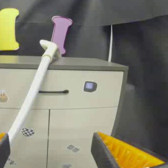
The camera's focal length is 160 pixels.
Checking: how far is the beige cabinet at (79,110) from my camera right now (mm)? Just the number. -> 527
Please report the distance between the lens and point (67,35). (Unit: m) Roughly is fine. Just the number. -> 1.07
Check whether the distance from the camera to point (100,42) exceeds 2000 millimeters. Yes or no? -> no
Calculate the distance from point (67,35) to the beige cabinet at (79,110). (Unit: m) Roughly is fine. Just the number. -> 0.74
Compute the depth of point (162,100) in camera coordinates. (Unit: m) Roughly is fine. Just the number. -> 0.77
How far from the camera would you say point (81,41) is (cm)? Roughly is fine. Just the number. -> 110
